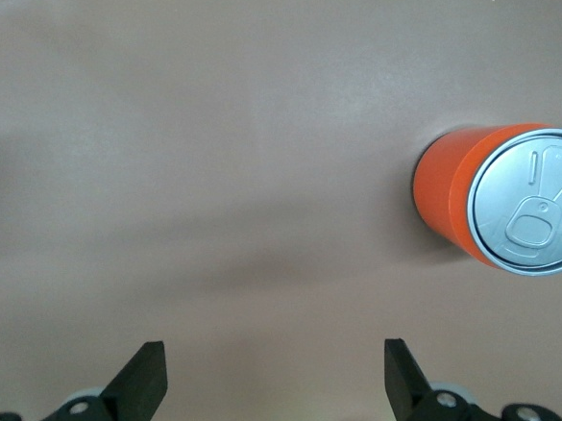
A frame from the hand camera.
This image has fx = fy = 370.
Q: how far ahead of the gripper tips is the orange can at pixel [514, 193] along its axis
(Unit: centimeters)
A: I'd say 25.3 cm.
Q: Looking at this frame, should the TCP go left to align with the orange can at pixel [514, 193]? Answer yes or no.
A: no
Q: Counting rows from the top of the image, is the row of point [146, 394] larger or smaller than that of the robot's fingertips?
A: The row number is larger for point [146, 394].
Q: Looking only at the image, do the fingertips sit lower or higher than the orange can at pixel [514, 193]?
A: The fingertips are lower in the image.
